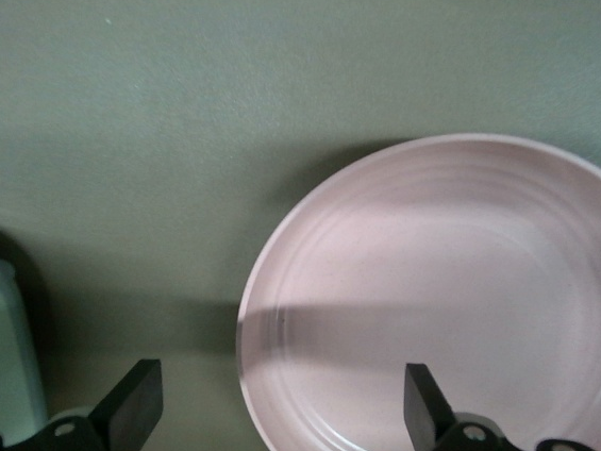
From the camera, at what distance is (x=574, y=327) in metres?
0.199

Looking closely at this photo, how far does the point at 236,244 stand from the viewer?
0.670ft

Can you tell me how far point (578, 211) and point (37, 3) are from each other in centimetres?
26.3

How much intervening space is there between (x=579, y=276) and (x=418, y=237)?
0.080 m

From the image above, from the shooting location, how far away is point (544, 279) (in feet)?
0.642

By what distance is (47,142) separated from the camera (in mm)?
199

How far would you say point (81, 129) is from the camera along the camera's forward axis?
0.197 meters

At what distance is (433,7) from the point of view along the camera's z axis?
0.175 m

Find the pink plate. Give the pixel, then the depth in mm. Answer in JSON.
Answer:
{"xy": [455, 300], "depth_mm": 201}

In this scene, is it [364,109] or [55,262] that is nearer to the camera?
[364,109]

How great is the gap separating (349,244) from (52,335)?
0.166m

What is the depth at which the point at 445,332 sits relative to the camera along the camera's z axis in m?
0.205

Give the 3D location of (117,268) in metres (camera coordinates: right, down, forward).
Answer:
(-0.093, 0.022, 0.211)

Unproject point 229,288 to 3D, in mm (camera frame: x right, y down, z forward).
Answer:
(-36, 32, 210)

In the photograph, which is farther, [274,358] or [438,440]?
[274,358]

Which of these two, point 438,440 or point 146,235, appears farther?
point 146,235

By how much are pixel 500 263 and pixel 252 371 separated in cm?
13.1

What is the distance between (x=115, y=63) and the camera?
0.621 feet
